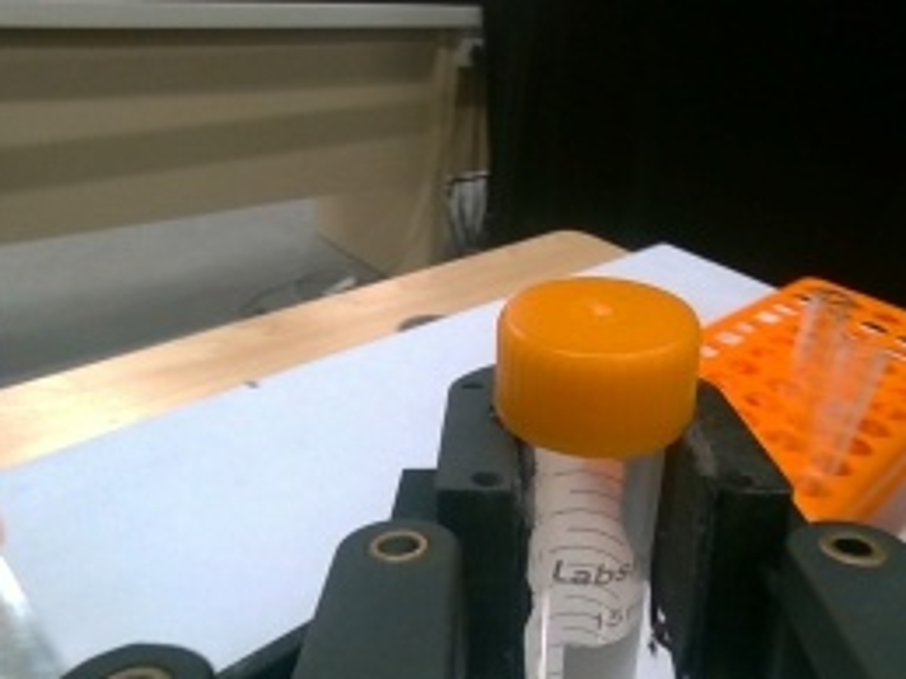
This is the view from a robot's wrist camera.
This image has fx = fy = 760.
how wide would u say the orange cap at pixel (596, 334) is
(in m) Return JSON.
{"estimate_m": 0.022}
